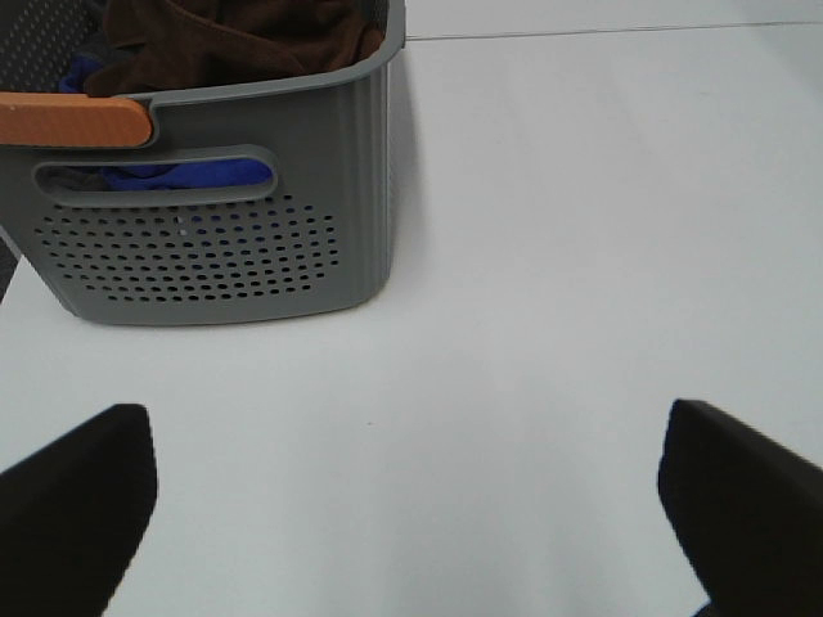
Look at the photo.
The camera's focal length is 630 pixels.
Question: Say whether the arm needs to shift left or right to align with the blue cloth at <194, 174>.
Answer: left

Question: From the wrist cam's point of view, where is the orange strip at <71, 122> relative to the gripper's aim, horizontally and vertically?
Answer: left by 148 millimetres and up by 37 millimetres

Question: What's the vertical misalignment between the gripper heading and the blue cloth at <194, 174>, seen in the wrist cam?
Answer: up by 5 millimetres

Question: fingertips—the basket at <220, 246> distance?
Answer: 277 millimetres

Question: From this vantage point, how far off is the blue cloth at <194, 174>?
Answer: 338 millimetres

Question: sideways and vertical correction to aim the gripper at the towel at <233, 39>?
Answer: left by 113 millimetres and up by 72 millimetres

